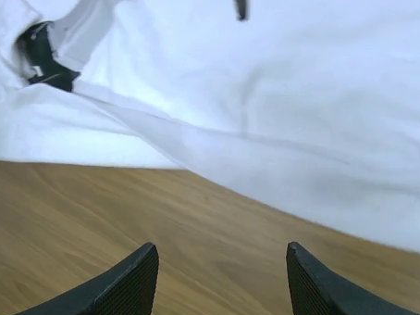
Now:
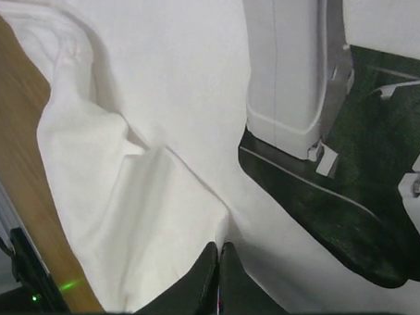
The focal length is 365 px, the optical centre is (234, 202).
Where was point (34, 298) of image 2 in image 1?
out of view
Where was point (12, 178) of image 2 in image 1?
out of view
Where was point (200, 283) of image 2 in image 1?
on the gripper
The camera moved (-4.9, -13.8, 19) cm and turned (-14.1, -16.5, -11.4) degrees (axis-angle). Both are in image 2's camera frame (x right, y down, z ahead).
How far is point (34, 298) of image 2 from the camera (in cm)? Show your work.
Match in image 1: out of view, so can't triangulate
Depth by eye ≈ 37.9 cm
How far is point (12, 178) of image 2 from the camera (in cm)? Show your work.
Match in image 1: out of view, so can't triangulate
Depth by eye ≈ 39.7 cm
